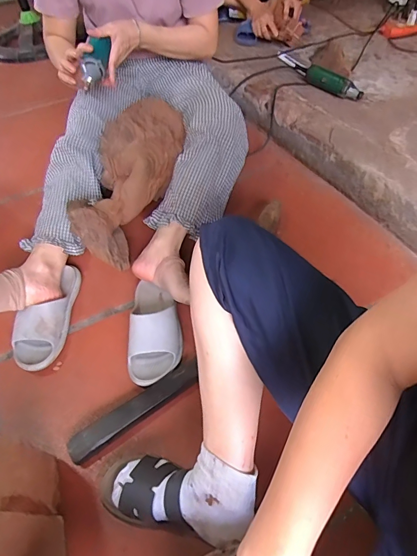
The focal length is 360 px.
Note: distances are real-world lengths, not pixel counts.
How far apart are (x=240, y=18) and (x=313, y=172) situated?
0.94 m

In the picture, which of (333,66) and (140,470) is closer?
(140,470)

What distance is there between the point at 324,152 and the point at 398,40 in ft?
2.78

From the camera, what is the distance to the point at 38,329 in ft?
2.38

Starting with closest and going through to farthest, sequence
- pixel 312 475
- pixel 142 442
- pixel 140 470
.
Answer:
pixel 312 475
pixel 140 470
pixel 142 442

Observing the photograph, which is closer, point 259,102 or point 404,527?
point 404,527

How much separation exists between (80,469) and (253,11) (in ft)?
5.51

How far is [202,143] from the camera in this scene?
817 mm

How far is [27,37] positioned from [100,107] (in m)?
1.10

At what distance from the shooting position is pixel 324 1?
5.548ft

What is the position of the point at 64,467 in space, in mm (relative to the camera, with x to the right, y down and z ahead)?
(-243, 321, 608)

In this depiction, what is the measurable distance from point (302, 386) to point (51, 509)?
424 millimetres

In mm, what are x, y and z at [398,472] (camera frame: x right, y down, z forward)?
(189, 193, 358)

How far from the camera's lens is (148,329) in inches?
26.98

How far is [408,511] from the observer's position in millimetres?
320

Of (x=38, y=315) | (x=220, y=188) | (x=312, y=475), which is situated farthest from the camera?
(x=220, y=188)

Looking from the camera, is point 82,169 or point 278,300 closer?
point 278,300

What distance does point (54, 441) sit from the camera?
0.64 m

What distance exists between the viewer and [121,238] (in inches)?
30.63

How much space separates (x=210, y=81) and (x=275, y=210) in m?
0.38

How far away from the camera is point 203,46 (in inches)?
38.01

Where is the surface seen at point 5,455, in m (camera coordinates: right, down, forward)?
(-0.272, 0.238, 0.481)

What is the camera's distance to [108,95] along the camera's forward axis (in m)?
1.00
